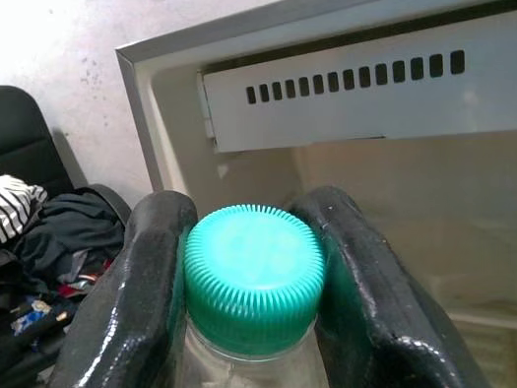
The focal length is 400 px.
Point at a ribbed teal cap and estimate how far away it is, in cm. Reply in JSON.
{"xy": [254, 258], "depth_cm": 7.7}
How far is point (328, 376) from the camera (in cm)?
8.0
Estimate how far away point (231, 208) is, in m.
0.090
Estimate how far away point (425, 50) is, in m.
0.334
